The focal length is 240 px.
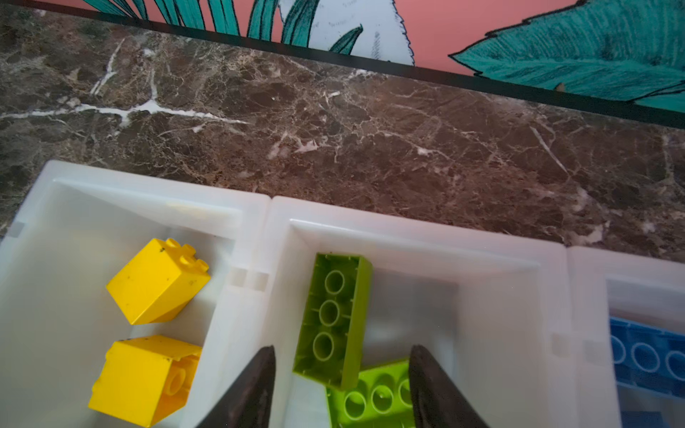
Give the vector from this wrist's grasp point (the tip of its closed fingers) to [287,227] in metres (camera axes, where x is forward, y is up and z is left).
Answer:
(0.008, 0.048, 0.021)

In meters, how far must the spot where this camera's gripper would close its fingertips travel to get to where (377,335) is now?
0.071

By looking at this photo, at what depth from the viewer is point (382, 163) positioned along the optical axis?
0.196 metres

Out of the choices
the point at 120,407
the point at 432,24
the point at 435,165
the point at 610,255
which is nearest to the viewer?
the point at 610,255

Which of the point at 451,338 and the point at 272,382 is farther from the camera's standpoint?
the point at 451,338

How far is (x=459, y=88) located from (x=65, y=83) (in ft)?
1.275

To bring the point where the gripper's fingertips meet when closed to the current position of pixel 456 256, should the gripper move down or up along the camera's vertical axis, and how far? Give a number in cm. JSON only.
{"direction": "up", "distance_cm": 3.7}

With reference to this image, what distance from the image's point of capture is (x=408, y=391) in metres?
0.137

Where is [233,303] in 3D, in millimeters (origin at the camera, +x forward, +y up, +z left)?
(95, -30, 42)

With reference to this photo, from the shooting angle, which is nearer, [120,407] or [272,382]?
[272,382]

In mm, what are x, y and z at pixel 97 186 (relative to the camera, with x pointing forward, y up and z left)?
(115, 16, 116)

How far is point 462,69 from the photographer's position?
0.784 ft

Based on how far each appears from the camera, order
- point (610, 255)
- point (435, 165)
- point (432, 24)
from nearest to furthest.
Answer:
point (610, 255) < point (435, 165) < point (432, 24)

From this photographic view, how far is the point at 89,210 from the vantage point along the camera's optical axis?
13.2 cm

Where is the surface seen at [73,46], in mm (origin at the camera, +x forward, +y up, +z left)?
(261, 178, 289)

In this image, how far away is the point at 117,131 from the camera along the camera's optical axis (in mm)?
225

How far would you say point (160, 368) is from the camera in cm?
13.2

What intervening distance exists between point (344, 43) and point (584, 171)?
23.9 centimetres

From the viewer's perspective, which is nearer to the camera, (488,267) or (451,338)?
(488,267)

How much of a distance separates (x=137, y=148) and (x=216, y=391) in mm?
225

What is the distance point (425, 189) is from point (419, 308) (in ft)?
0.273

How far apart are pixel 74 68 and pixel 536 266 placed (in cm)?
42.2

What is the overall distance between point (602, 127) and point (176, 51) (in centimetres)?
39.3

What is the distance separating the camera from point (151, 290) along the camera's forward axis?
0.475 ft

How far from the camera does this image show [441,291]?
0.528 feet

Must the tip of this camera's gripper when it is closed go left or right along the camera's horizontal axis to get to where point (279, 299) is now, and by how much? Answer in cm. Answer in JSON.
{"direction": "left", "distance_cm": 2.5}

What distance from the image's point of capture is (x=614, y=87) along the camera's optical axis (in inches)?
8.40
